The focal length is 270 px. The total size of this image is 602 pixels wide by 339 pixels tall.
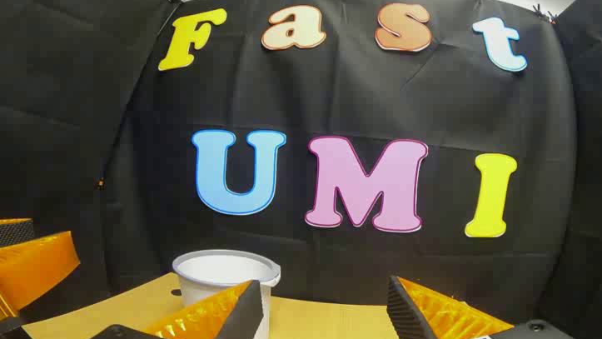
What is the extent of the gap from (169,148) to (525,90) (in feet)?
4.43

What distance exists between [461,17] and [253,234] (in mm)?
1198

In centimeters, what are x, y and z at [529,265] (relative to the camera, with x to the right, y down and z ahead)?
(78.4, 38.3, 61.0)

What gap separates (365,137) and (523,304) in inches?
37.01

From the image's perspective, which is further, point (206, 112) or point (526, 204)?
point (206, 112)

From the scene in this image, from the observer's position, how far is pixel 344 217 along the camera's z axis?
2.563ft

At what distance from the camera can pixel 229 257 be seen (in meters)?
0.55

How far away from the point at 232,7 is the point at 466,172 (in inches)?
45.96

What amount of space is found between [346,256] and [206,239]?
49.3cm

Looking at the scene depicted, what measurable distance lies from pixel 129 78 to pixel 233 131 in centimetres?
58.3

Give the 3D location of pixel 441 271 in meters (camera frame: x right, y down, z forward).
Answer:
(0.439, 0.367, 0.699)

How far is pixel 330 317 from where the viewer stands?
664 millimetres

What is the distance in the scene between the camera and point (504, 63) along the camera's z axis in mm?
683

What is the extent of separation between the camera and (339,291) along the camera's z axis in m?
0.78

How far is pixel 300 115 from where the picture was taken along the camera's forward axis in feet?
2.73

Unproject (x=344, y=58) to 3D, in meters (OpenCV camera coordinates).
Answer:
(0.139, -0.420, 0.810)

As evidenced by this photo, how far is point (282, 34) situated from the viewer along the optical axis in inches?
34.13

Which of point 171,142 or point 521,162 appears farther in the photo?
point 171,142

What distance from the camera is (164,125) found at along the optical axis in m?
0.94

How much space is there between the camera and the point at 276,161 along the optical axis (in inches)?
33.05
